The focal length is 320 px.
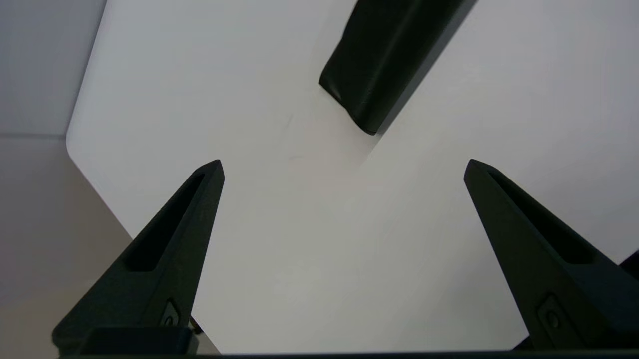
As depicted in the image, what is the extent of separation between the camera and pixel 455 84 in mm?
242

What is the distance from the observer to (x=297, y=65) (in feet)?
0.99

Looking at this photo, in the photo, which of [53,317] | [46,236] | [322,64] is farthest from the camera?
[53,317]

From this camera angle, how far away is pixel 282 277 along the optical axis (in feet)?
1.10

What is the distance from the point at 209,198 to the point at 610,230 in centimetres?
24.7

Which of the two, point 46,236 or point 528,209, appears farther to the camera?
point 46,236

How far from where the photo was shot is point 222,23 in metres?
0.34

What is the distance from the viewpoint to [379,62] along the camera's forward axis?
23.0 cm

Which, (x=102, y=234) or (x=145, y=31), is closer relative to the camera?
(x=145, y=31)

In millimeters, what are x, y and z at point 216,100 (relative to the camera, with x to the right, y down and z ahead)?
(-118, -91, 354)

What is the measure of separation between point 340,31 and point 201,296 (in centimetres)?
34.0

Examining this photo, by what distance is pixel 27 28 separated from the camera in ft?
1.28

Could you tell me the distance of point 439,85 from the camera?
247 millimetres

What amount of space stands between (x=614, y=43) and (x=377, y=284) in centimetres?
23.8

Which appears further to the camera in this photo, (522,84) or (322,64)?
(322,64)

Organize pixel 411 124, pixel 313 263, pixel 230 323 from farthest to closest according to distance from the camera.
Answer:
pixel 230 323
pixel 313 263
pixel 411 124

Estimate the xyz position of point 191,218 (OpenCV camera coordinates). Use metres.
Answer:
(-0.036, 0.010, 0.088)

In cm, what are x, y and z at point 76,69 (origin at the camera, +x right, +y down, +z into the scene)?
(-35.6, -16.5, 45.7)

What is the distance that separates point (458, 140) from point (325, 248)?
0.15 meters

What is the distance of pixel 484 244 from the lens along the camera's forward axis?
24.3cm

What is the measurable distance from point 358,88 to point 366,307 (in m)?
0.19

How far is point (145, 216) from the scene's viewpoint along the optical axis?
0.43 m

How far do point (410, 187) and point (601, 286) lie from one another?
0.649 ft
